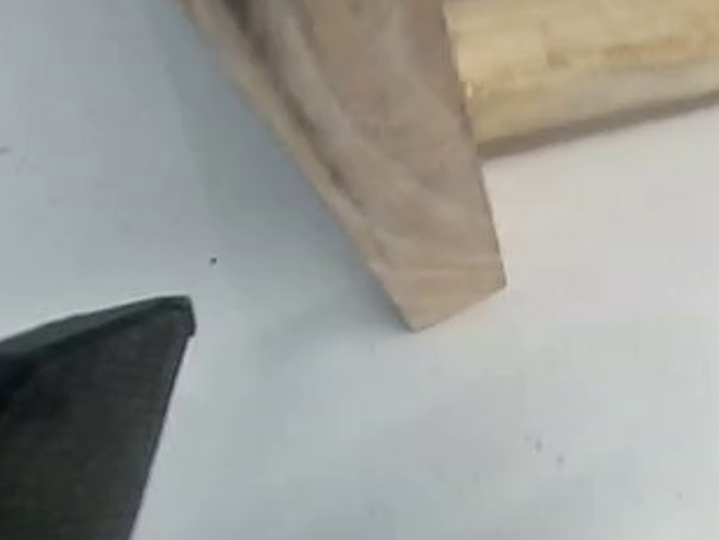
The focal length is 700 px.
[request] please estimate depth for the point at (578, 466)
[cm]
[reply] 13.8cm
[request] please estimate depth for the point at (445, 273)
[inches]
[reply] 5.5in
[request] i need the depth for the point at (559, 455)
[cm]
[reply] 13.9cm
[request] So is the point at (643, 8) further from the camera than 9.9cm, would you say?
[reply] yep
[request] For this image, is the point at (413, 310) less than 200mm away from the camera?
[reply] yep
